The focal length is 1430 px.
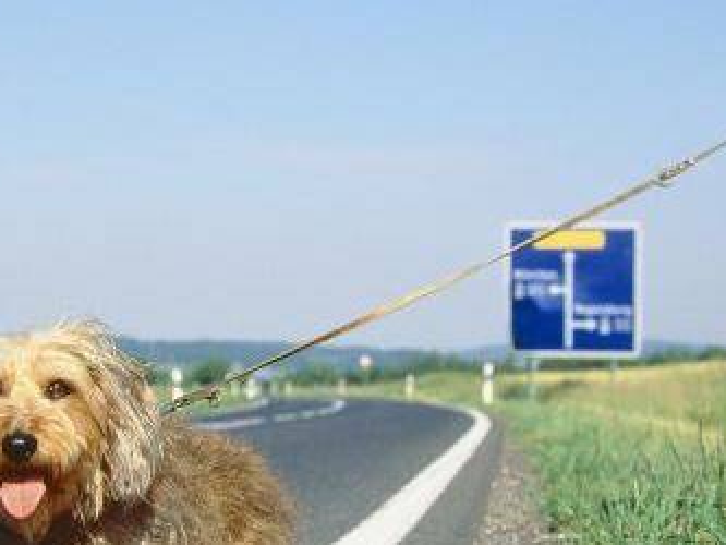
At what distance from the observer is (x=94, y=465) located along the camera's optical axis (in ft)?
12.2

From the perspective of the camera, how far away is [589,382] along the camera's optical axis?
124 feet

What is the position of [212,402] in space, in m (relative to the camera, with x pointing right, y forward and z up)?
(-0.51, 4.79, -0.44)

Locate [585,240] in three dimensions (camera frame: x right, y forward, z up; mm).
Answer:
(3950, 25944, 557)

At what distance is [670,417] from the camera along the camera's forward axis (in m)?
15.0

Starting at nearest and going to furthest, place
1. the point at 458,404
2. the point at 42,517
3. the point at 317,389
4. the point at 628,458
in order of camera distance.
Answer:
1. the point at 42,517
2. the point at 628,458
3. the point at 458,404
4. the point at 317,389

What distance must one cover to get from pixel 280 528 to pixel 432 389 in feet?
173

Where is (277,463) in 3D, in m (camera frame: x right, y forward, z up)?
(-0.81, 13.59, -1.83)

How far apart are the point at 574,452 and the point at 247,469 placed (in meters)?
6.21

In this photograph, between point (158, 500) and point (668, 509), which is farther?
point (668, 509)

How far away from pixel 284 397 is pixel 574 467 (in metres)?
39.9

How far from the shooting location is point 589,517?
242 inches

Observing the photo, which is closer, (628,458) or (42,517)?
(42,517)

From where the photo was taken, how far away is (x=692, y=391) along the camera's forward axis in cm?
1493

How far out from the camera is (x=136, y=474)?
3778 millimetres

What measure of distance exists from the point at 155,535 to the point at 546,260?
74.2 ft

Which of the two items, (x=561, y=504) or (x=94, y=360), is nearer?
(x=94, y=360)

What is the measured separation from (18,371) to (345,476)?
8.05 metres

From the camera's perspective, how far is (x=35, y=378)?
3.73 meters

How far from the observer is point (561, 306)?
86.2 feet

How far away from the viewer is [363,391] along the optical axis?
62.9 m

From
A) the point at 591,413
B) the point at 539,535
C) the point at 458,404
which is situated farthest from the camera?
the point at 458,404

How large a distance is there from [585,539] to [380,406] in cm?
3006
